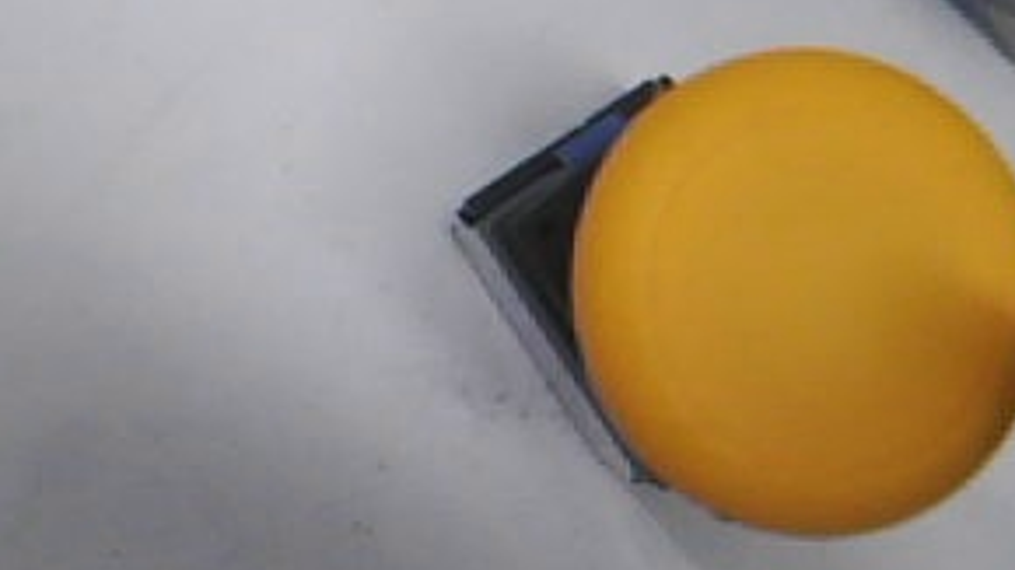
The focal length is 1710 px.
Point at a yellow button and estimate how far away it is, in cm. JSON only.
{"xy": [806, 288], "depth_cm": 13.5}
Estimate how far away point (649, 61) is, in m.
0.213
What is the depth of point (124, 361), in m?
0.199
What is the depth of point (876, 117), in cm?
13.9
